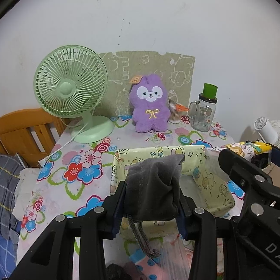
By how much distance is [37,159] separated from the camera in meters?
0.669

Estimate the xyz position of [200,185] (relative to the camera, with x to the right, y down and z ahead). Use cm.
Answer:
(13.6, 10.0, 26.4)

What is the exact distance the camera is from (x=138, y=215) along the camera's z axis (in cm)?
8.0

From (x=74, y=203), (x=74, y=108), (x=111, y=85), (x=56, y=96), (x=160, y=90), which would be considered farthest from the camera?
(x=111, y=85)

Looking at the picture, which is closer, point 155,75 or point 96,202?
point 96,202

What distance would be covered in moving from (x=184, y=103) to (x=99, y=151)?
41.9cm

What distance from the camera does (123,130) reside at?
0.493m

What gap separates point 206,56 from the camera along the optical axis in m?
0.426

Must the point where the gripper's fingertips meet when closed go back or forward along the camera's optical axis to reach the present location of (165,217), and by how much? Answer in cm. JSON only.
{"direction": "back", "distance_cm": 5.1}

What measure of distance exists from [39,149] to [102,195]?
679mm

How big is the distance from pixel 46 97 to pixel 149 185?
36.7cm

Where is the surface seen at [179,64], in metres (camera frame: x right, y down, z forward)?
(0.156, -0.310, 0.458)

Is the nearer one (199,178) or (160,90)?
(199,178)

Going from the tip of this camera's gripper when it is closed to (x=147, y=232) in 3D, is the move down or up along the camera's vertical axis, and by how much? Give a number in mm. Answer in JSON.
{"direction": "down", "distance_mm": 83}

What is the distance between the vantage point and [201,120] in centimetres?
45.9

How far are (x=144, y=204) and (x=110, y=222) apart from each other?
0.086 ft

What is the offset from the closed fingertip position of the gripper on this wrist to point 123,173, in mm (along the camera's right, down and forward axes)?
(-43, 27, 155)

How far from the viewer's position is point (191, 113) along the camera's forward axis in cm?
50.3

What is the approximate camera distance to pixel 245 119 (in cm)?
60.9

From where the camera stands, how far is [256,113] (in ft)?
1.894

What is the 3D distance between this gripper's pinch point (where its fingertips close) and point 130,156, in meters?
0.140

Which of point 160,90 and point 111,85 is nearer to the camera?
point 160,90

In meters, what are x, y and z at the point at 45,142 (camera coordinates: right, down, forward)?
(-0.530, 0.001, 0.605)

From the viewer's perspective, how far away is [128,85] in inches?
20.12

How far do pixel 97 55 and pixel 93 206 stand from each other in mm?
361

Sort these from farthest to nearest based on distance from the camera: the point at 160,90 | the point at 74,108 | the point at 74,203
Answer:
the point at 160,90 > the point at 74,108 > the point at 74,203

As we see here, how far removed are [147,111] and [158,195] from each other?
391 mm
